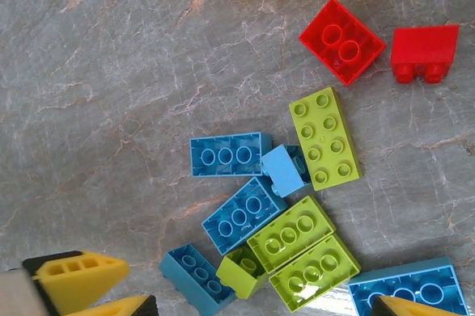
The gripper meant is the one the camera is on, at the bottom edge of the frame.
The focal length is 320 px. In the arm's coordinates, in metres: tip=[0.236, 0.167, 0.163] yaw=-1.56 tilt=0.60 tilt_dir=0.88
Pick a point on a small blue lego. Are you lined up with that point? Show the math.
Small blue lego: pixel (184, 266)
Where the gripper would land, going straight down: (359, 225)
Offset right in the image: about -0.138 m
Offset up in the image: about -0.042 m
Image right, in the arm's axes = (cos(yaw), sin(yaw)) = (cos(-1.56), sin(-1.56)) = (0.011, -1.000)
Image up, in the arm's axes = (-sin(yaw), cos(yaw)) = (1.000, 0.011)
Move = offset right * image right + offset up * image up = -0.138 * (0.011, -1.000) + (-0.042) * (1.000, 0.011) = (-0.044, 0.138) m
New position = tip + move = (0.236, 0.167) + (-0.044, 0.138) = (0.192, 0.305) m
Length of the move = sqrt((-0.044)^2 + 0.138^2) = 0.145 m
Lined up (within 0.02 m)? 0.145 >= 0.02, so no
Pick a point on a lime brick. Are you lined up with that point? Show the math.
Lime brick: pixel (322, 131)
Where the gripper would land, going straight down: (359, 225)
Offset right in the image: about -0.022 m
Offset up in the image: about 0.065 m
Image right, in the arm's axes = (cos(yaw), sin(yaw)) = (cos(-1.56), sin(-1.56)) = (0.011, -1.000)
Image up, in the arm's axes = (-sin(yaw), cos(yaw)) = (1.000, 0.011)
Move = offset right * image right + offset up * image up = -0.022 * (0.011, -1.000) + 0.065 * (1.000, 0.011) = (0.065, 0.023) m
New position = tip + move = (0.236, 0.167) + (0.065, 0.023) = (0.301, 0.190) m
Length of the move = sqrt(0.065^2 + 0.023^2) = 0.069 m
Lined up (within 0.02 m)? 0.069 >= 0.02, so no
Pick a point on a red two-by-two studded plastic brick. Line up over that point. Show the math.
Red two-by-two studded plastic brick: pixel (335, 36)
Where the gripper would land, going straight down: (359, 225)
Offset right in the image: about -0.014 m
Offset up in the image: about 0.126 m
Image right, in the arm's axes = (cos(yaw), sin(yaw)) = (cos(-1.56), sin(-1.56)) = (0.011, -1.000)
Image up, in the arm's axes = (-sin(yaw), cos(yaw)) = (1.000, 0.011)
Move = offset right * image right + offset up * image up = -0.014 * (0.011, -1.000) + 0.126 * (1.000, 0.011) = (0.126, 0.015) m
New position = tip + move = (0.236, 0.167) + (0.126, 0.015) = (0.362, 0.182) m
Length of the move = sqrt(0.126^2 + 0.015^2) = 0.127 m
Lined up before moving (within 0.02 m)? 0.127 >= 0.02, so no
